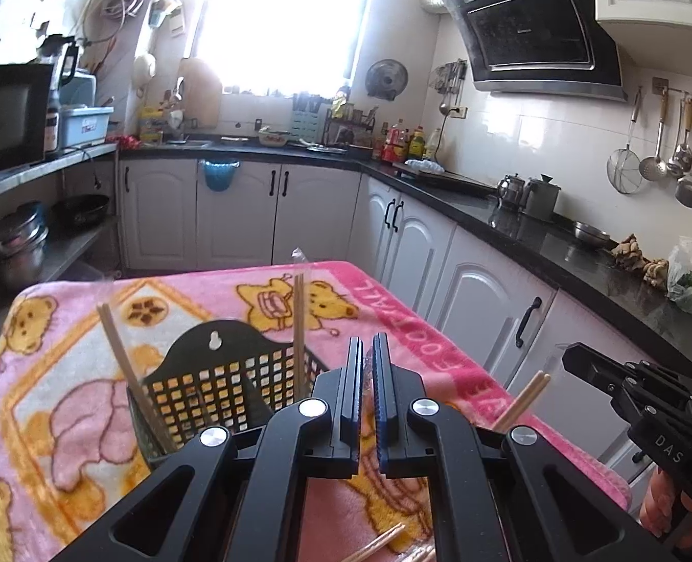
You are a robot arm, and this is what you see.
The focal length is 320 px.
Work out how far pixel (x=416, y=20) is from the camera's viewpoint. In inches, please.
63.9 in
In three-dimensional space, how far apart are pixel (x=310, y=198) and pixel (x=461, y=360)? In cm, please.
122.9 cm
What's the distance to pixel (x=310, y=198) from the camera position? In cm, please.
153.0 cm
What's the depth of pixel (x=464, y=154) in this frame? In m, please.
1.583 m
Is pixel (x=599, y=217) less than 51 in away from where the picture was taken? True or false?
true
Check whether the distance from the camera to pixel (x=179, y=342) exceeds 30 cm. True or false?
false
